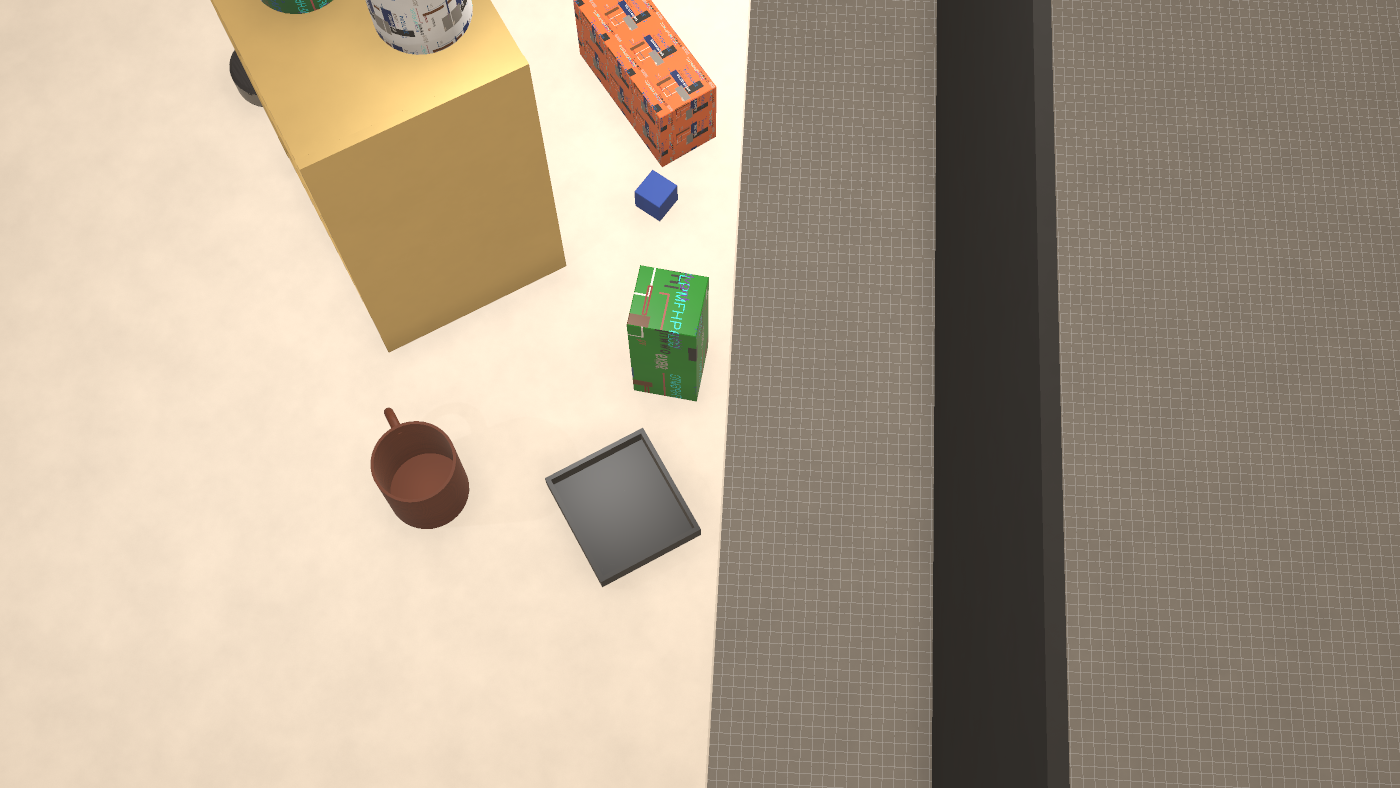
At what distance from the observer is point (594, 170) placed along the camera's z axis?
1803mm

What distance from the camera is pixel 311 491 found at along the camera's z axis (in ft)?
5.470

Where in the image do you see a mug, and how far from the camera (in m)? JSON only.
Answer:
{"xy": [419, 473], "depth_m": 1.670}

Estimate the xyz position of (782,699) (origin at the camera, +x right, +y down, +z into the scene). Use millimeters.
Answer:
(117, 433, 2246)

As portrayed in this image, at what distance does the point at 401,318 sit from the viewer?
166.9cm

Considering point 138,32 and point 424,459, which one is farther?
point 138,32

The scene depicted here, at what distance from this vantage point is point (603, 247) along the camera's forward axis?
69.61 inches

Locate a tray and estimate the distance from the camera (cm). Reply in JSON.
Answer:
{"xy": [623, 507], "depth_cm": 165.8}

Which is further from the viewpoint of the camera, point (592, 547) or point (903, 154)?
point (903, 154)

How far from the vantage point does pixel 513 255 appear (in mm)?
1674

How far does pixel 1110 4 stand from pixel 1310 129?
1.267 ft

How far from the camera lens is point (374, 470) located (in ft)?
5.175

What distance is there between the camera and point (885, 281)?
247.7cm

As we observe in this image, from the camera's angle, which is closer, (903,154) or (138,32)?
(138,32)

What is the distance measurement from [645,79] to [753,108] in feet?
2.917

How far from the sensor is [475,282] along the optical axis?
66.27 inches

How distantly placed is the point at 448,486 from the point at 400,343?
21.7 cm

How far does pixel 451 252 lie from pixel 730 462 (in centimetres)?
86.2

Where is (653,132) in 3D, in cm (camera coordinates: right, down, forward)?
(-5.2, -29.0, 175.5)
